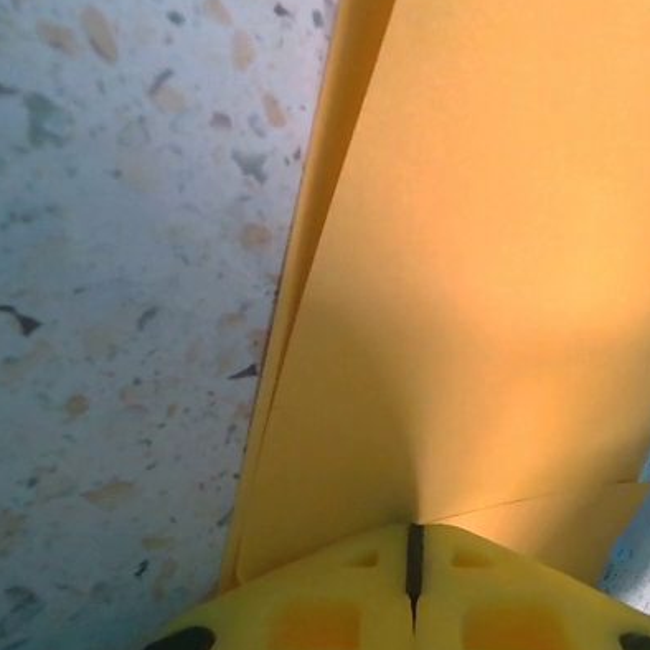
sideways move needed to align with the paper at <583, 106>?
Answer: Right 0.9 inches
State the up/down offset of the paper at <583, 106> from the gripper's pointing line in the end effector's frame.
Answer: Up 2.4 inches
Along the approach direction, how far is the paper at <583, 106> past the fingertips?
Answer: About 0.9 inches
